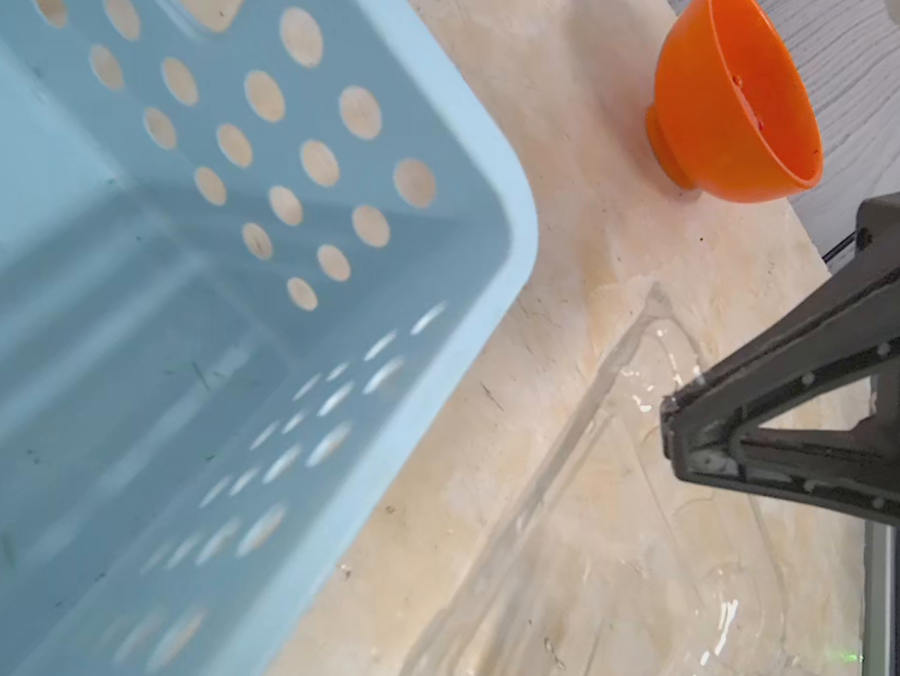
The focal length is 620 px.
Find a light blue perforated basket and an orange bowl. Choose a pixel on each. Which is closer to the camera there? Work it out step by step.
Light blue perforated basket: pixel (14, 374), depth ≈ 11.7 cm
Orange bowl: pixel (729, 116), depth ≈ 28.7 cm
Comparison: 11.7 < 28.7
Answer: light blue perforated basket
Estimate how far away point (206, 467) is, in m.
0.132
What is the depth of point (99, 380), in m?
0.126
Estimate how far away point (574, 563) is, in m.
0.207
